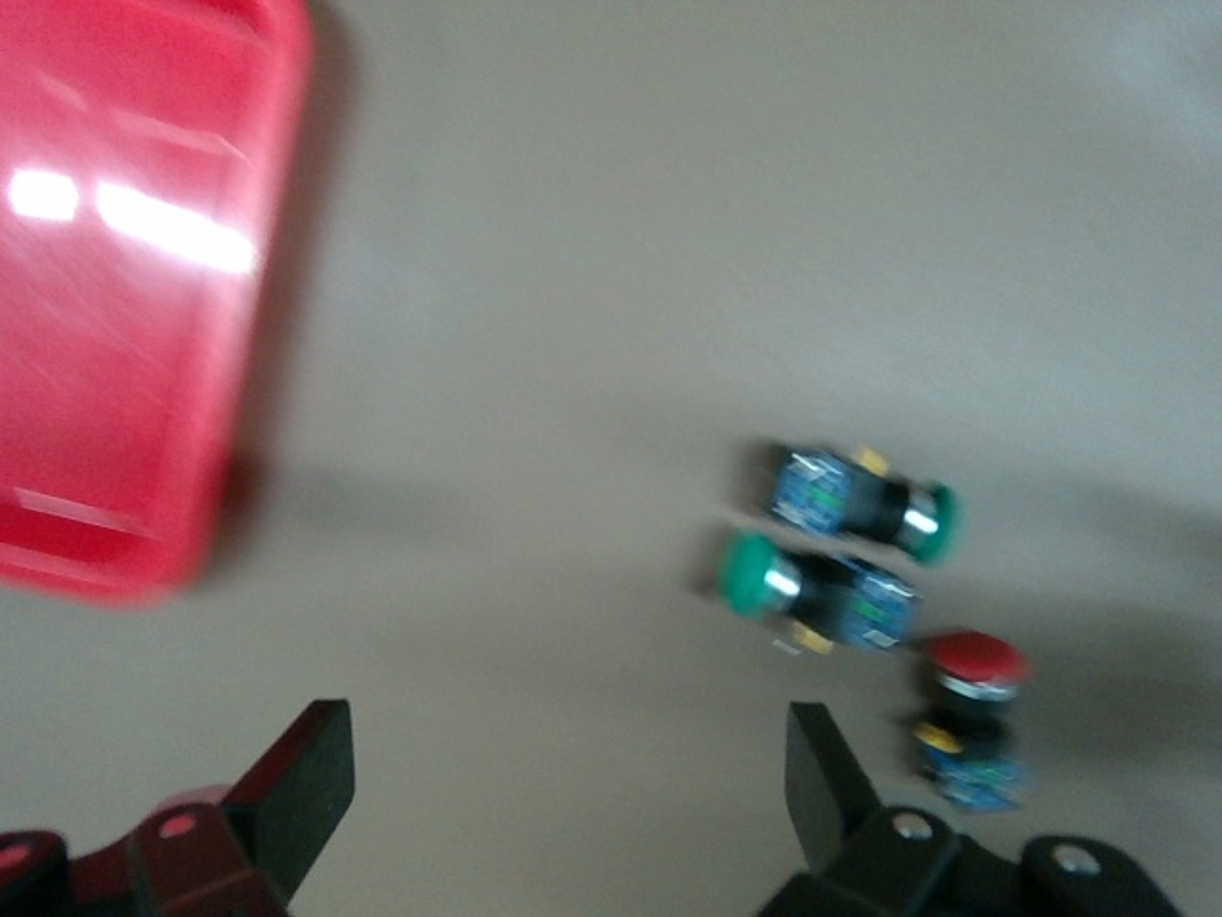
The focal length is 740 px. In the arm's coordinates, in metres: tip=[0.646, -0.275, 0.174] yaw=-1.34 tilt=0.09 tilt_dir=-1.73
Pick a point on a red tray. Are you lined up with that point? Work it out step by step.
Red tray: pixel (149, 113)
Going straight down, the gripper lands at: (564, 556)
Offset right in the picture ≈ -0.162 m
Offset up in the picture ≈ 0.191 m
Picture right, in the arm's axes = (cos(yaw), sin(yaw)) = (cos(-1.34), sin(-1.34)) = (0.229, -0.973)
Picture up, in the arm's axes = (-sin(yaw), cos(yaw)) = (0.973, 0.229)
Move = offset right × picture right + offset up × picture up = -0.162 × (0.229, -0.973) + 0.191 × (0.973, 0.229) = (0.149, 0.201) m
New position = tip + move = (0.646, -0.275) + (0.149, 0.201) = (0.795, -0.074) m
Distance to move = √(0.149² + 0.201²) = 0.250 m
Lined up (within 0.02 m)? 0.250 ≥ 0.02, so no
